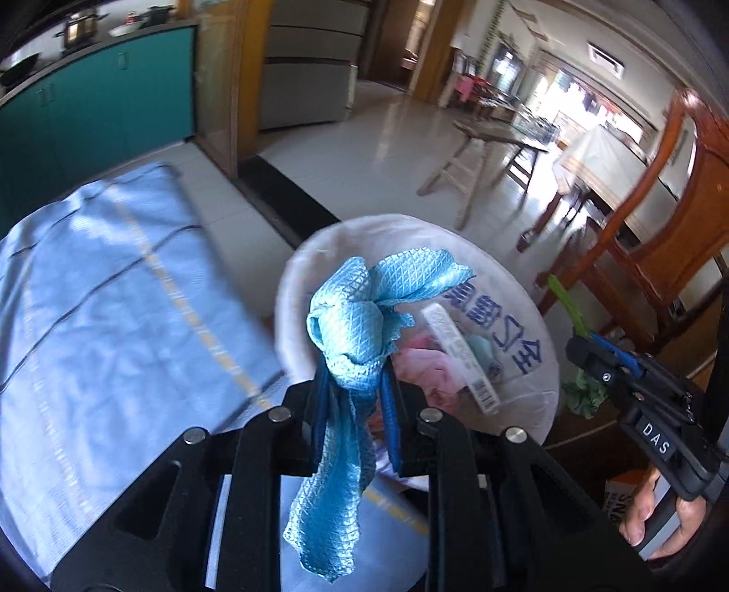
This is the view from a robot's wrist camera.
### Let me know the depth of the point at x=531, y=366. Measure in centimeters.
25.4 cm

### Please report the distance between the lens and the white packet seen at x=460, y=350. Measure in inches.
10.8 in

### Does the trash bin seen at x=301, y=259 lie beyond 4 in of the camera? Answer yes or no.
yes

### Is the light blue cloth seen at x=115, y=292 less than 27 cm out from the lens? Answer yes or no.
yes

